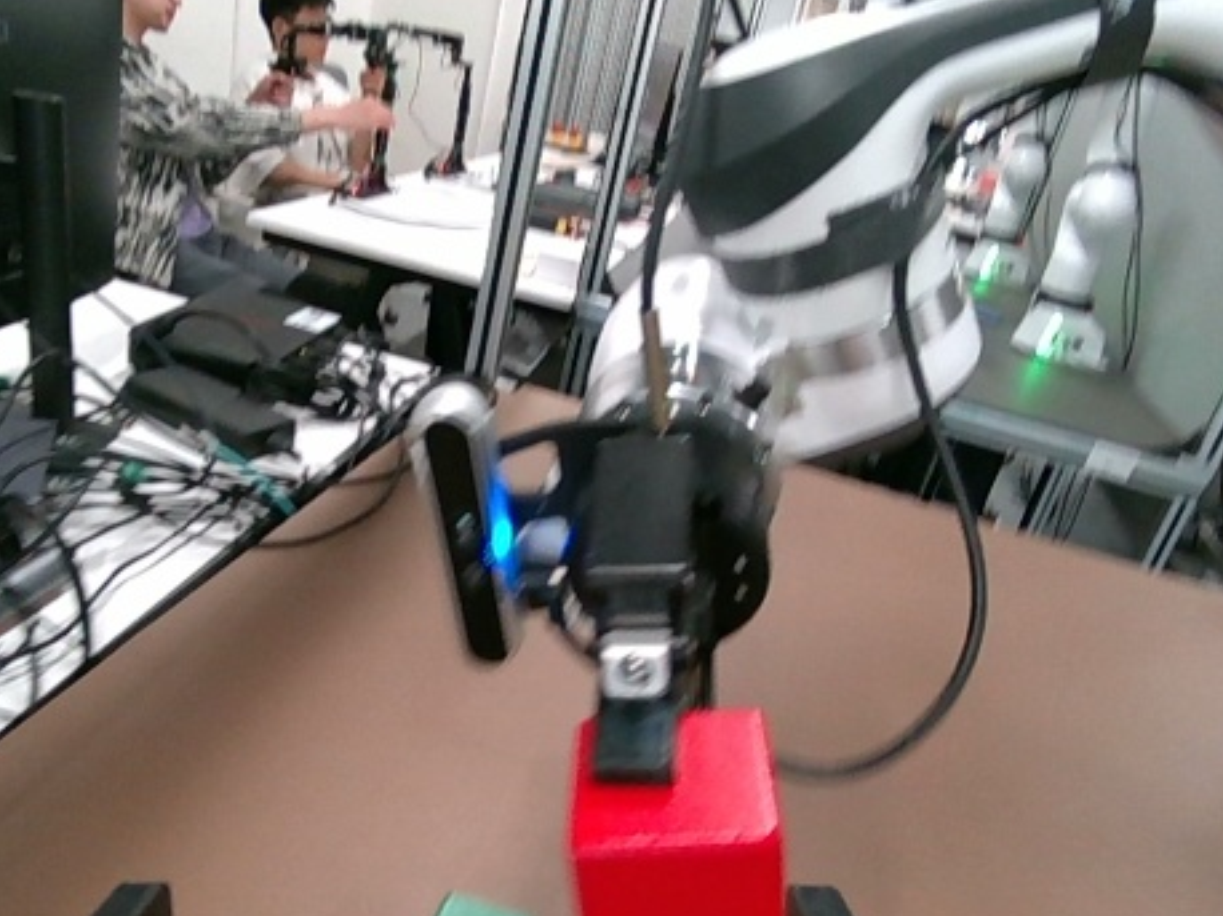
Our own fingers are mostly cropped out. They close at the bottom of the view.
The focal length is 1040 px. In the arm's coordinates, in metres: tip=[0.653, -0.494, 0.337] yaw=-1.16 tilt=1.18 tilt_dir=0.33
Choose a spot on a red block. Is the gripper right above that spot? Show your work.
Red block: at (676, 882)
Where the gripper would land: below the image
Error right in the image: about 0.069 m
Error up in the image: about 0.108 m
Image right, in the arm's axes = (cos(yaw), sin(yaw)) = (cos(-1.16), sin(-1.16)) = (0.399, -0.917)
Image up, in the arm's axes = (-sin(yaw), cos(yaw)) = (0.917, 0.399)
Move = error right * image right + error up * image up = 0.069 * (0.399, -0.917) + 0.108 * (0.917, 0.399) = (0.127, -0.020) m
Target = tip + move = (0.653, -0.494) + (0.127, -0.020) = (0.780, -0.514) m
Distance to move = sqrt(0.127^2 + (-0.020)^2) = 0.129 m
Lined up (within 0.02 m)? 0.129 >= 0.02, so no
